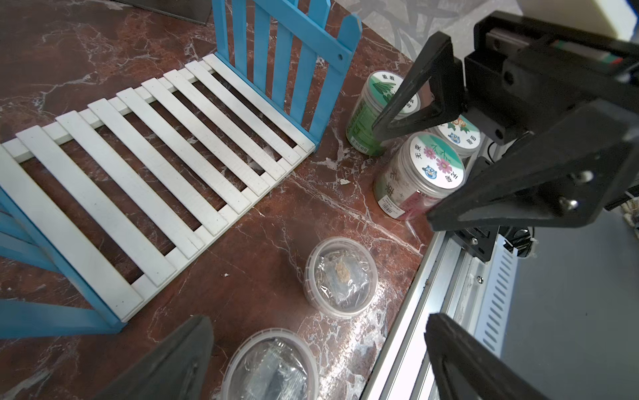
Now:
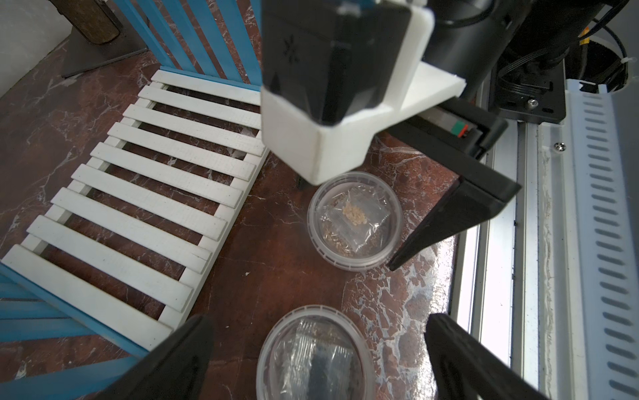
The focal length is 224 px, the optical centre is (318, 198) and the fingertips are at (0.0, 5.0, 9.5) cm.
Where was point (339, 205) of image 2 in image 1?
[333, 261]
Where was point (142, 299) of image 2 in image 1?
[116, 256]
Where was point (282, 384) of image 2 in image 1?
[244, 386]
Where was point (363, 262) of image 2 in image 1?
[337, 312]
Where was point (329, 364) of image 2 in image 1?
[285, 381]
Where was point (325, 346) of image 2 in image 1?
[287, 366]
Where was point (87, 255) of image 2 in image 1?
[75, 188]
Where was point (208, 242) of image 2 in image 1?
[205, 234]
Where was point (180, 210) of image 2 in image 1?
[186, 190]
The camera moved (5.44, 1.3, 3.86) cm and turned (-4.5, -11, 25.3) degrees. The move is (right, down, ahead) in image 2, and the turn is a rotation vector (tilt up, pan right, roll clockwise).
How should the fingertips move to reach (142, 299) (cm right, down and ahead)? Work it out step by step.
Match in image 1: (116, 256)
Lens distortion: small
With the camera's turn undone = (116, 256) rotated by (4.5, 11, -25.3) degrees = (218, 292)
Parallax in x = 218 - 142 = 76 px
Pixels from centre = 218 - 318 = -100 px
Depth = (focal length * move right - pixels from centre * move ahead) / parallax = (224 * 5.44 - (-100) * 3.86) / 76 = (1218.56 - (-386)) / 76 = 1604.56 / 76 = 21.1 cm
Right of the camera ≈ -16.5 cm
Down from the camera ≈ 8.9 cm
From the fingertips = (right, down, depth) - fingertips = (-16.5, 8.9, 21.1) - (0.0, 5.0, 9.5) = (-16.5, 3.9, 11.6) cm
If I closed now, would that point be between the fingertips? no
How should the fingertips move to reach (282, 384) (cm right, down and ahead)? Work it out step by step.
Match in image 1: (244, 386)
Lens distortion: small
With the camera's turn undone = (244, 386) rotated by (4.5, 11, -25.3) degrees = (367, 360)
Parallax in x = 367 - 282 = 85 px
Pixels from centre = 367 - 318 = 49 px
Depth = (focal length * move right - pixels from centre * move ahead) / parallax = (224 * 5.44 - 49 * 3.86) / 85 = (1218.56 - 189.14) / 85 = 1029.42 / 85 = 12.1 cm
Right of the camera ≈ -1.9 cm
Down from the camera ≈ 9.4 cm
From the fingertips = (right, down, depth) - fingertips = (-1.9, 9.4, 12.1) - (0.0, 5.0, 9.5) = (-1.9, 4.4, 2.6) cm
If I closed now, would that point be between the fingertips? no
